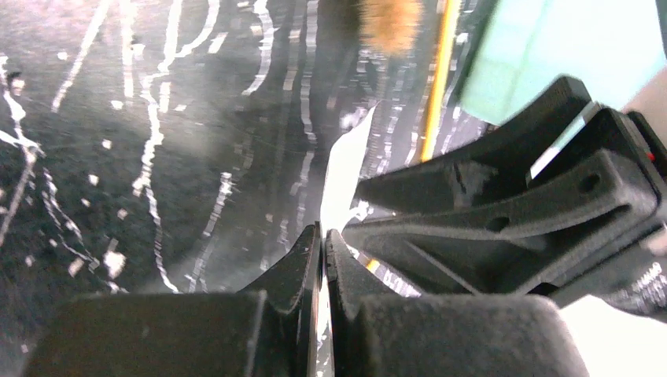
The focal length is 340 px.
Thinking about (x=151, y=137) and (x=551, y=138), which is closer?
(x=151, y=137)

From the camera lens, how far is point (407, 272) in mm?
179

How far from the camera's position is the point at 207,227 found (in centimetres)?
13.4

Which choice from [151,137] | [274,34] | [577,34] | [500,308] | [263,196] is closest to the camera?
[500,308]

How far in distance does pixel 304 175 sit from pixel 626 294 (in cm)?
15.1

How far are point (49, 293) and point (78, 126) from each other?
0.049 m

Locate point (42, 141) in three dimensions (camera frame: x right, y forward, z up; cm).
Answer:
(-6.8, 8.0, 1.2)

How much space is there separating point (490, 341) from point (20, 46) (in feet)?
0.326

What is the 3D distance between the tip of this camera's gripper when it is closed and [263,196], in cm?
3.1

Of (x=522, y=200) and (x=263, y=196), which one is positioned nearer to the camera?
(x=522, y=200)

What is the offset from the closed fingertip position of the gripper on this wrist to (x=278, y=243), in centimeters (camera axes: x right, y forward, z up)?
(-2.3, 2.8, -0.9)

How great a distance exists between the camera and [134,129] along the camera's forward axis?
96 mm

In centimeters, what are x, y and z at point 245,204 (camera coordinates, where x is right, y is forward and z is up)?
(-3.5, 14.6, -0.5)

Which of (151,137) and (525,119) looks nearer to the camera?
(151,137)

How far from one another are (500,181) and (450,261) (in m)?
0.052

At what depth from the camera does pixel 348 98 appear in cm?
17.4

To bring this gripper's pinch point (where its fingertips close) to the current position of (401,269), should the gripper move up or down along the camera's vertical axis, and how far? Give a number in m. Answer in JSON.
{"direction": "down", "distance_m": 0.023}

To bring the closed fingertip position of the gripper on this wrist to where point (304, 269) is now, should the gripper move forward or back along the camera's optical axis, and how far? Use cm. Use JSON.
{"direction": "back", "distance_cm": 5.5}

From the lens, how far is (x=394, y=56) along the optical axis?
0.637ft

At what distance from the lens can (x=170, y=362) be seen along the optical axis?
1.17 inches

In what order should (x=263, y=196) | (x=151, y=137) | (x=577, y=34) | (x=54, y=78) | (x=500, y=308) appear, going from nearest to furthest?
(x=500, y=308) → (x=54, y=78) → (x=151, y=137) → (x=263, y=196) → (x=577, y=34)

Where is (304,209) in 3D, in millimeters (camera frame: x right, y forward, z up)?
(-12, 185, -9)

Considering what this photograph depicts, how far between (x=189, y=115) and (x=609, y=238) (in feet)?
0.475

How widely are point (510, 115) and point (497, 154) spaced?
149 millimetres

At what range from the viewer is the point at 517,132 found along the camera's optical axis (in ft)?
0.529

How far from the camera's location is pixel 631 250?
116 mm

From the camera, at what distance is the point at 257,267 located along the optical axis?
172 mm
